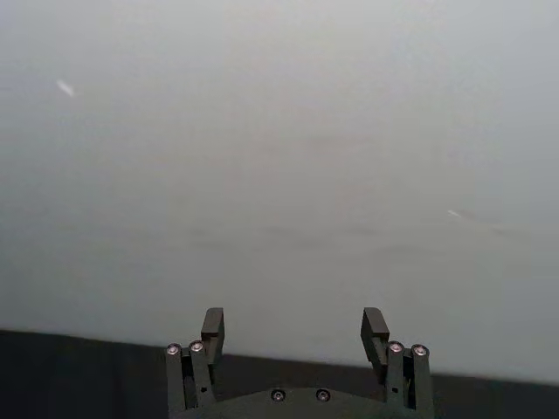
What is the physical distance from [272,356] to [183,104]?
34.0 centimetres

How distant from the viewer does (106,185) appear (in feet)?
1.429

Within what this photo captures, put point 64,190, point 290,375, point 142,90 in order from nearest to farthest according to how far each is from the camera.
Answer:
point 142,90 < point 290,375 < point 64,190

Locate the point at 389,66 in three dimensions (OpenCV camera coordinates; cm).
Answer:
(11.0, -14.0, 33.5)

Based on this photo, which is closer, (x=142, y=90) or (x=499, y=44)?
(x=499, y=44)

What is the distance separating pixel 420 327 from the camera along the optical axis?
40.9cm

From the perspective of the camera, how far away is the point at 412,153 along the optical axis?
13.94 inches

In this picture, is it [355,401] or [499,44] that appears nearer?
[355,401]

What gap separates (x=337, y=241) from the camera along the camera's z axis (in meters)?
0.398

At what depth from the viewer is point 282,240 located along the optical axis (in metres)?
0.411

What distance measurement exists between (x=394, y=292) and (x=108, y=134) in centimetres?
39.0

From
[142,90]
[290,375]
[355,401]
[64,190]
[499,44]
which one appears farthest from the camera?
[64,190]

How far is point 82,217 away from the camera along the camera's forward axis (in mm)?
457

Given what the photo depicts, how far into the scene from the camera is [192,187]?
1.356 feet

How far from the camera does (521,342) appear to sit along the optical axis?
1.283 feet

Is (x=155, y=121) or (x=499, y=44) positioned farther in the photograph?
(x=155, y=121)

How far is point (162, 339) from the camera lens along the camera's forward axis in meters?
0.491

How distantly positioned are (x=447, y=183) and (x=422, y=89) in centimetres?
10.0

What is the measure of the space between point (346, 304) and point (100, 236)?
0.335m

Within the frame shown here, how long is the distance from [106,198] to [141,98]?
139 mm

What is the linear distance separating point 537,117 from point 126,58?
1.406 feet

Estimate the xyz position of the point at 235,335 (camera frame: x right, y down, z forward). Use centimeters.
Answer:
(-5.7, 17.0, 46.4)

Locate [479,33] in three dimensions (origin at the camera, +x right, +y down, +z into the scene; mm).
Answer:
(186, -162, 313)
